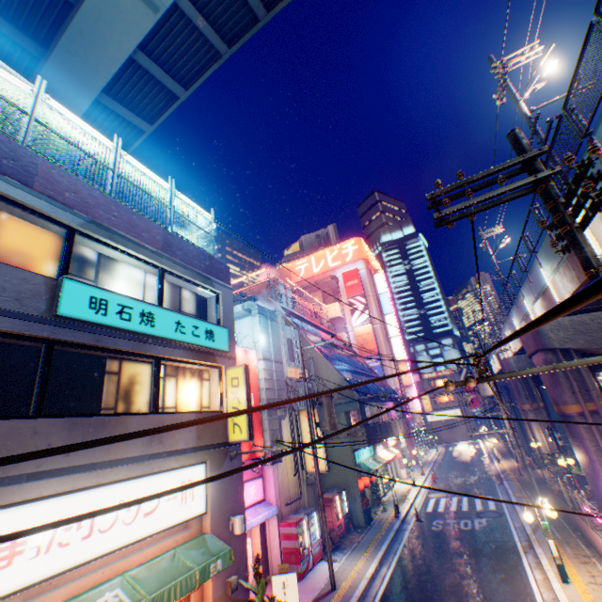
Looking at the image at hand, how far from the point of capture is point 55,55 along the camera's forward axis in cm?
1381

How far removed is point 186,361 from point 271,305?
1642 cm

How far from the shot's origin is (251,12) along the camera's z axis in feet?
48.7

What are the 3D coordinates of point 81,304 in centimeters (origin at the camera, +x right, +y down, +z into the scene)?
(-521, 8, 714)

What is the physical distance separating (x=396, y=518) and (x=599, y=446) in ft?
37.1

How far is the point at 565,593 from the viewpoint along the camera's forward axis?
9.44 meters

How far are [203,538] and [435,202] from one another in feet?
33.0

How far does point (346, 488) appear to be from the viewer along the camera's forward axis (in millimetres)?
19109

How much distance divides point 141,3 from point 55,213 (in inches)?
460

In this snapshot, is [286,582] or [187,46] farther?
[187,46]

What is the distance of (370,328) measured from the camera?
42.4 metres

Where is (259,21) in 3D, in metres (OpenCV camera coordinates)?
(-2.10, -14.02, 15.08)

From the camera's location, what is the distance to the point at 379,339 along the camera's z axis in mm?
42344

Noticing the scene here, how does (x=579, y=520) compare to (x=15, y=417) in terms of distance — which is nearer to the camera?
(x=15, y=417)

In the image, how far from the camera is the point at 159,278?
386 inches

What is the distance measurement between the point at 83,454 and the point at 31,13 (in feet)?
63.5

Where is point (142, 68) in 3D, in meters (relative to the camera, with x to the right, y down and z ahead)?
(-8.49, -12.47, 16.12)

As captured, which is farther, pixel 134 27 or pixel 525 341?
pixel 525 341

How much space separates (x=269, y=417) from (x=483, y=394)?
41.2ft

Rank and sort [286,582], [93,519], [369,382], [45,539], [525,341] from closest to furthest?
1. [369,382]
2. [45,539]
3. [93,519]
4. [286,582]
5. [525,341]

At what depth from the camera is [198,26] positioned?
1468cm

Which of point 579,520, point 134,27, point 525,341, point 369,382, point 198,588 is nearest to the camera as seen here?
point 369,382

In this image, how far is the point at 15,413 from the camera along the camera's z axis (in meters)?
6.09
